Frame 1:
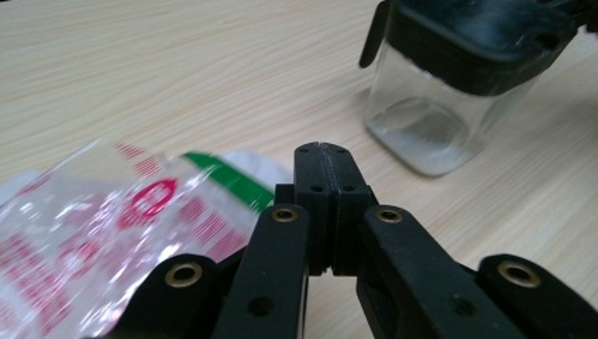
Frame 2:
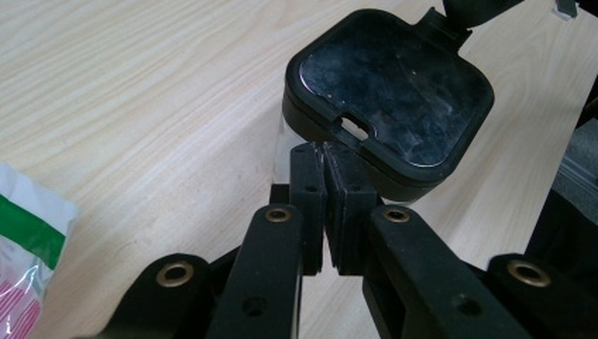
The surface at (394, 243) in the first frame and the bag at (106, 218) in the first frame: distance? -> About 0.122 m apart.
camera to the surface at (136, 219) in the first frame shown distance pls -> Approximately 0.131 m.
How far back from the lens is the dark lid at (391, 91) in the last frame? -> I'd say 0.118 m.
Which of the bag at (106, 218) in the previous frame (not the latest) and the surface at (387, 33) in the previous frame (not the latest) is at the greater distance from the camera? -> the surface at (387, 33) in the previous frame (not the latest)
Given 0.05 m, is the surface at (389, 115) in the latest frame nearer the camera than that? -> no
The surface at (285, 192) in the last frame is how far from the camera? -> Close to 0.092 m.
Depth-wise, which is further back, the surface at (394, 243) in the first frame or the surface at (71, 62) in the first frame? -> the surface at (71, 62) in the first frame
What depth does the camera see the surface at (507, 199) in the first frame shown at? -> 0.190 m.
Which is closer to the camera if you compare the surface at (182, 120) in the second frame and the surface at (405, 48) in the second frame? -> The surface at (405, 48) in the second frame sits closer.
